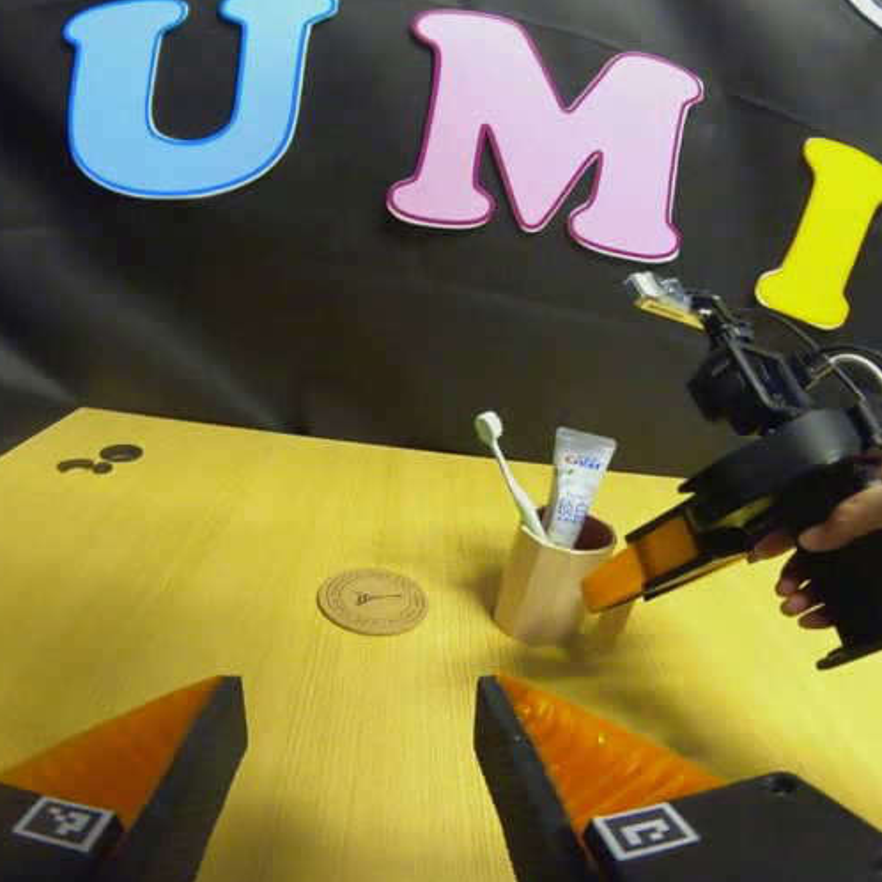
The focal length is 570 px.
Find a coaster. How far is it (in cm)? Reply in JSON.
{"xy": [367, 595], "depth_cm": 44.7}
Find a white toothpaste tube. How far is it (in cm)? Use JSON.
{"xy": [580, 450], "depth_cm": 40.2}
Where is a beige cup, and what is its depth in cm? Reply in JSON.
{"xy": [541, 613], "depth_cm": 39.1}
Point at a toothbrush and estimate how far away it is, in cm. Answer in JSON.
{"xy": [533, 525], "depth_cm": 38.9}
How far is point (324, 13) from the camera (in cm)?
47.0
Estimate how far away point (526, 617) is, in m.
0.40
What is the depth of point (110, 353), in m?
0.71
